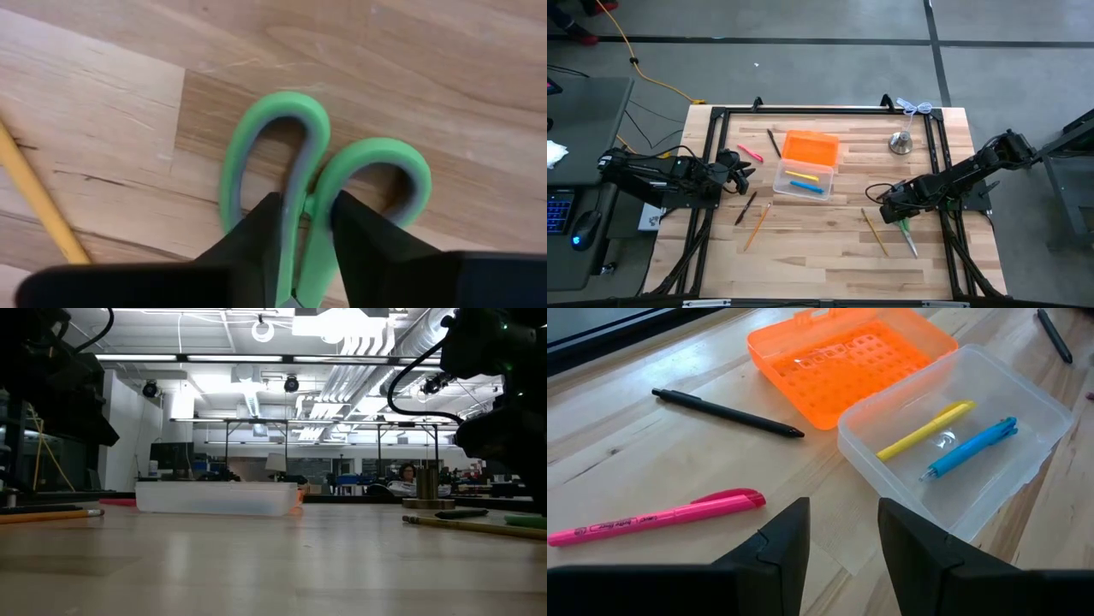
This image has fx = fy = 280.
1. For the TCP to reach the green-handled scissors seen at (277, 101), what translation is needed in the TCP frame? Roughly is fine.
Left: 1 cm, then up: 4 cm, then back: 0 cm.
